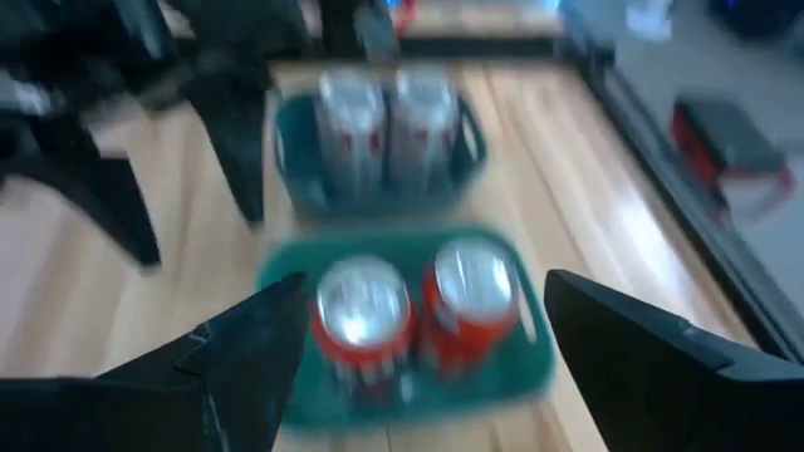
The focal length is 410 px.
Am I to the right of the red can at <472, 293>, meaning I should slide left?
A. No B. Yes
A
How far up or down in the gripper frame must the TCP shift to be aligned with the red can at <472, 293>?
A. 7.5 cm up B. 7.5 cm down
B
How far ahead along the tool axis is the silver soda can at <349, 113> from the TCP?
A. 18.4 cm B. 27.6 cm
B
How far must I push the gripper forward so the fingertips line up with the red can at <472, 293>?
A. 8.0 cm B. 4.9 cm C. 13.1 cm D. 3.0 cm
C
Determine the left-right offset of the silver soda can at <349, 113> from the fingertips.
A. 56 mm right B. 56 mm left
B
